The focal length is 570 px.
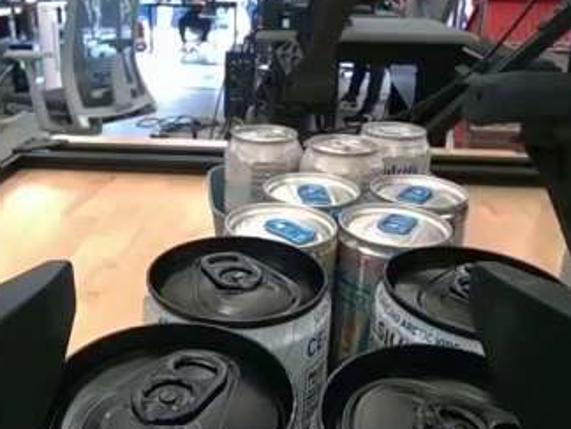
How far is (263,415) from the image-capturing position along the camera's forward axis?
133 millimetres

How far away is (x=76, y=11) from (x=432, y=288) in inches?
109.91

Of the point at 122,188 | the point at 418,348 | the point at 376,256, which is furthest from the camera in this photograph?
the point at 122,188

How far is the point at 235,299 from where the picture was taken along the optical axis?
17.7 centimetres

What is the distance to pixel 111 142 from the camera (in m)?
0.93

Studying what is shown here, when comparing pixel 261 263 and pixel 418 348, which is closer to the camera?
pixel 418 348

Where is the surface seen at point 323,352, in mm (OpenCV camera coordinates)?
(11, 43, 186)

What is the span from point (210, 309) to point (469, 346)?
73 mm

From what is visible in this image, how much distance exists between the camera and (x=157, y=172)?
2.838 feet

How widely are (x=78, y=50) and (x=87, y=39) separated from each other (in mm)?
77

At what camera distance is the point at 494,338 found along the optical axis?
11.3 cm

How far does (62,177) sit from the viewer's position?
0.81 meters

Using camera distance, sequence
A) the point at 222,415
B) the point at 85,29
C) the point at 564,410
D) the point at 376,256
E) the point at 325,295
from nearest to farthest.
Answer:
the point at 564,410 → the point at 222,415 → the point at 325,295 → the point at 376,256 → the point at 85,29

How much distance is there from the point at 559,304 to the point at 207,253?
127mm

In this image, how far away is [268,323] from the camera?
16.6 centimetres

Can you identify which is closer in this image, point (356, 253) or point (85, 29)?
point (356, 253)

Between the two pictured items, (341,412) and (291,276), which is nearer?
(341,412)

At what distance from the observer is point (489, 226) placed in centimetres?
73.0

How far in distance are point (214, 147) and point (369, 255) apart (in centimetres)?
69.1

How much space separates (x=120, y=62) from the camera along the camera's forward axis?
9.271ft

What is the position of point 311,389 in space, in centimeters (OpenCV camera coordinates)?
(0.7, 5.2, 17.7)

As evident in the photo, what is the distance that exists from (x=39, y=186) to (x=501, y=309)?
775 mm

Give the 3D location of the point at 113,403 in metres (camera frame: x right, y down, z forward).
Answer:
(-0.039, 0.043, 0.128)
